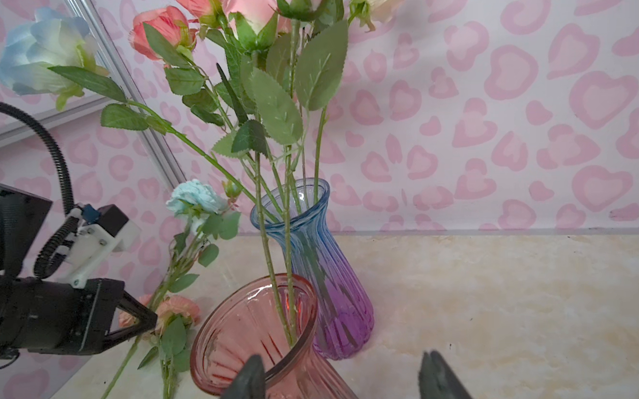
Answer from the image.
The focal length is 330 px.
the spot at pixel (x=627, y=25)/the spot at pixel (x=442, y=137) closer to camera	the spot at pixel (x=627, y=25)
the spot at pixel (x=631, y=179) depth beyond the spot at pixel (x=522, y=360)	7.7 centimeters
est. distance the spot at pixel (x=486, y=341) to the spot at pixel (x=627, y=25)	40.2 centimeters
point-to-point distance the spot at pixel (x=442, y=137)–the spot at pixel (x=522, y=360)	32.2 centimeters
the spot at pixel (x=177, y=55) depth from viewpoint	39.2 centimeters
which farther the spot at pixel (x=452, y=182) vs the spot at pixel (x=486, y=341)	the spot at pixel (x=452, y=182)
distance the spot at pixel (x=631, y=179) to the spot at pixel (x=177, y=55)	63.6 centimeters
